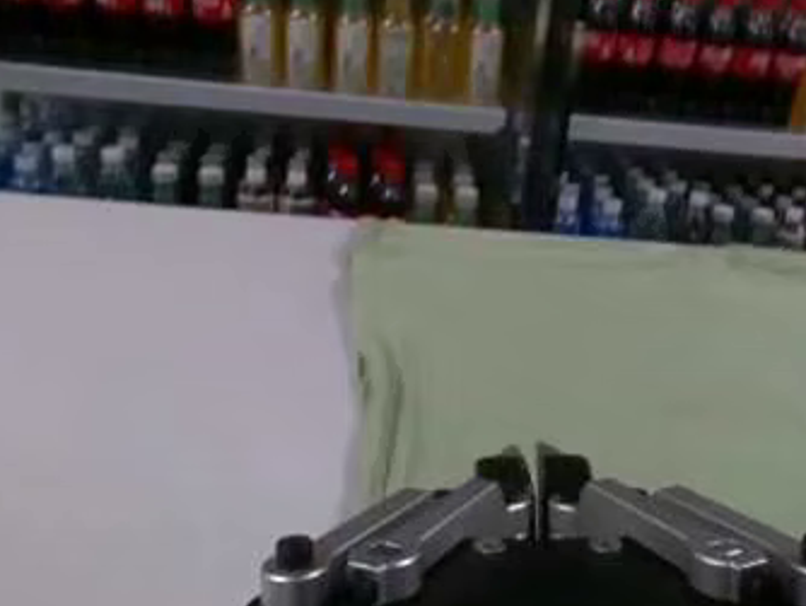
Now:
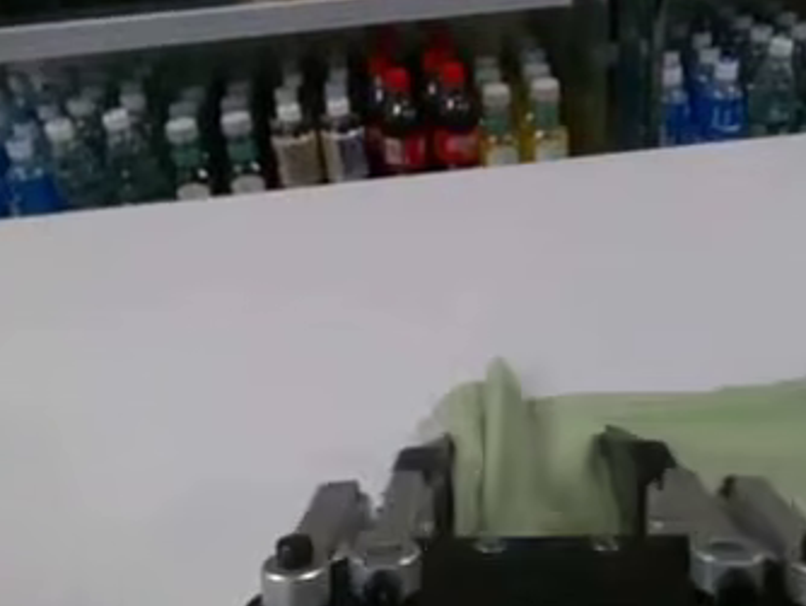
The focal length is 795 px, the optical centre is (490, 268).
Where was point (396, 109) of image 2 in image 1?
[344, 189]
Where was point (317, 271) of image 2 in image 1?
[270, 253]
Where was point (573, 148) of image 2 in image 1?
hidden
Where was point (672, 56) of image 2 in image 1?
[571, 187]
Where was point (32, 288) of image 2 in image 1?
[97, 232]
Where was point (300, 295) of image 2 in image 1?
[258, 262]
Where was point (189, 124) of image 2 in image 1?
[171, 169]
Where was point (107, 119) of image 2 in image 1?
[104, 153]
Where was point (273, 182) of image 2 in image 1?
hidden
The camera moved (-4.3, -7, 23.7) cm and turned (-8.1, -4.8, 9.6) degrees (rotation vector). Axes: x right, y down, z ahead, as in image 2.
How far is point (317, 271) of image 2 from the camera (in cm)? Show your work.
In image 1: (270, 253)
Lens distortion: small
With the camera's turn undone = (270, 253) rotated by (8.1, 4.8, -9.6) degrees = (330, 173)
Disparity in y = 173 − 271 = -98 px
Pixels from centre = 173 − 268 = -95 px
Depth = (focal length × move down − pixels from centre × move ahead) ÷ disparity = (795 × (-7) − (-95) × 23.7) ÷ (-98) = (-5565 − (-2251.5)) ÷ (-98) = -3313.5 ÷ (-98) = 33.8 cm
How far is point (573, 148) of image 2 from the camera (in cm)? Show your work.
In image 1: hidden, so can't triangulate
Depth ≈ 120.3 cm
